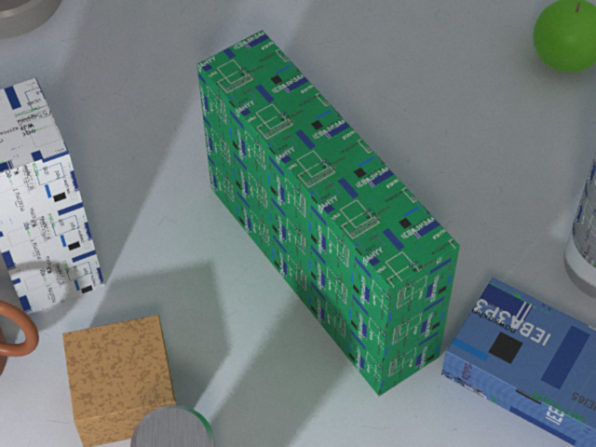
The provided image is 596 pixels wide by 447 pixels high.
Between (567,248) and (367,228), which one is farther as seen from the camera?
(567,248)

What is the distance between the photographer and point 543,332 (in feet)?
3.059

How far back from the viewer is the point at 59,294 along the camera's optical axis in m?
0.985

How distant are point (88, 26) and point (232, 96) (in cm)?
30.9

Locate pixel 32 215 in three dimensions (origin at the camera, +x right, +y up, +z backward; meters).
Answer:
(-0.190, 0.006, -0.891)

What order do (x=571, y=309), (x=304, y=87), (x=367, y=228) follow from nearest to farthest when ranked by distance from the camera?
(x=367, y=228)
(x=304, y=87)
(x=571, y=309)

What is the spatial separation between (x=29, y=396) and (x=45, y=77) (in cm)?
31.6

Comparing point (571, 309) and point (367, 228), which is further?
point (571, 309)

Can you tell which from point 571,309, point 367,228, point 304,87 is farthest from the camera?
point 571,309

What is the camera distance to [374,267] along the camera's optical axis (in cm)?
82.1

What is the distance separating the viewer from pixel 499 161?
1.069m

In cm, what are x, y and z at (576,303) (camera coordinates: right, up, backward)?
(22.1, -6.3, -99.1)

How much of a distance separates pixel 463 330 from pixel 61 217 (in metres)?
0.308

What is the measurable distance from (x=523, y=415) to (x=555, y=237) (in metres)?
0.168

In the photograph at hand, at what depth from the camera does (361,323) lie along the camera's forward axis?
0.896 meters

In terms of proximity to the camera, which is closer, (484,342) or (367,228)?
(367,228)

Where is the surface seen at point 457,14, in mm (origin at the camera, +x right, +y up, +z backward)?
(149, 195, -1163)

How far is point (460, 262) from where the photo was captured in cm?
101.3

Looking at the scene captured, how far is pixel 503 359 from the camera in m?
0.920

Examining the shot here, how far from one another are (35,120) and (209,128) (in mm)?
155

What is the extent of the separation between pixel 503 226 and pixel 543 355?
0.477ft

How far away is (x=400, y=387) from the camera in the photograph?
3.122ft

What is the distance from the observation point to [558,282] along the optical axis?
1.002 metres
